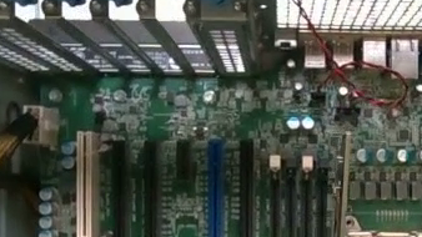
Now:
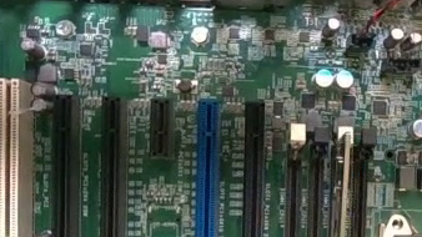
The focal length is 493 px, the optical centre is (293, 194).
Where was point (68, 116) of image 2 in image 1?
[122, 154]
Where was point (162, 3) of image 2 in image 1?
[183, 76]
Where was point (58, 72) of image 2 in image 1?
[115, 125]
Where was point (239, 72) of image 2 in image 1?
[236, 120]
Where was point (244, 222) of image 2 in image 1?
[241, 224]
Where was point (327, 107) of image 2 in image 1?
[298, 142]
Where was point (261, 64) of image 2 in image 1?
[251, 114]
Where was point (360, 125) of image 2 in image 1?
[321, 154]
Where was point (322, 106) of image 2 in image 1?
[294, 141]
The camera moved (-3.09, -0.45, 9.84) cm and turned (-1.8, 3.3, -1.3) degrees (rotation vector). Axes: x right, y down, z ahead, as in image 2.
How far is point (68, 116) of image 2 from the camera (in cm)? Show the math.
In image 1: (122, 154)
Lens distortion: small
Without the rotation = (122, 154) rotated by (1.8, -3.3, 1.3) degrees = (90, 133)
Disparity in x = 90 - 68 = 22 px
Pixels from centre = 90 - 293 = -203 px
Depth = (focal length * move right - pixels from centre * move ahead) / disparity = (493 * (-3.09) - (-203) * 9.84) / 22 = (-1523.37 - (-1997.52)) / 22 = 474.15 / 22 = 21.6 cm
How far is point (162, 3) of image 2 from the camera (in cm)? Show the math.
In image 1: (183, 76)
Lens distortion: small
Without the rotation = (183, 76) rotated by (1.8, -3.3, 1.3) degrees = (155, 55)
Disparity in y = 55 - 3 = 52 px
Pixels from centre = 55 - 194 = -139 px
Depth = (focal length * move down - pixels from centre * move ahead) / disparity = (493 * (-0.45) - (-139) * 9.84) / 52 = (-221.85 - (-1367.76)) / 52 = 1145.91 / 52 = 22.0 cm
